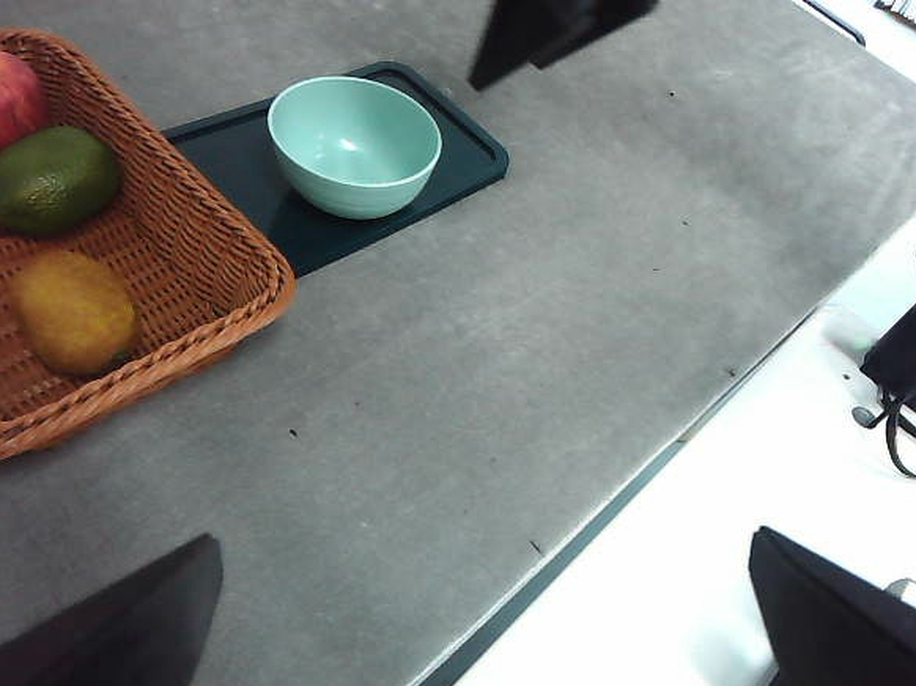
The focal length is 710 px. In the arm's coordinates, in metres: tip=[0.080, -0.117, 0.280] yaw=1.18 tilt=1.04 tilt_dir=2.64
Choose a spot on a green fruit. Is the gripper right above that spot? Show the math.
Green fruit: pixel (51, 180)
Spot straight below the gripper: below the image
Error right in the image ≈ -0.223 m
Error up in the image ≈ 0.295 m
Image right, in the arm's axes = (cos(yaw), sin(yaw)) = (cos(1.18), sin(1.18)) = (0.381, 0.925)
Image up, in the arm's axes = (-sin(yaw), cos(yaw)) = (-0.925, 0.381)
Move = error right * image right + error up * image up = -0.223 * (0.381, 0.925) + 0.295 * (-0.925, 0.381) = (-0.358, -0.094) m
Goal = tip + move = (0.080, -0.117) + (-0.358, -0.094) = (-0.278, -0.211) m
Distance to move = sqrt((-0.358)^2 + (-0.094)^2) = 0.370 m
Lined up (within 0.02 m)? 0.370 >= 0.02, so no
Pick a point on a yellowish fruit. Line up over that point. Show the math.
Yellowish fruit: pixel (76, 309)
Spot straight below the gripper: below the image
Error right in the image ≈ -0.181 m
Error up in the image ≈ 0.206 m
Image right, in the arm's axes = (cos(yaw), sin(yaw)) = (cos(1.18), sin(1.18)) = (0.381, 0.925)
Image up, in the arm's axes = (-sin(yaw), cos(yaw)) = (-0.925, 0.381)
Move = error right * image right + error up * image up = -0.181 * (0.381, 0.925) + 0.206 * (-0.925, 0.381) = (-0.260, -0.089) m
Goal = tip + move = (0.080, -0.117) + (-0.260, -0.089) = (-0.180, -0.206) m
Distance to move = sqrt((-0.260)^2 + (-0.089)^2) = 0.275 m
Already lined up (within 0.02 m)? 0.275 >= 0.02, so no
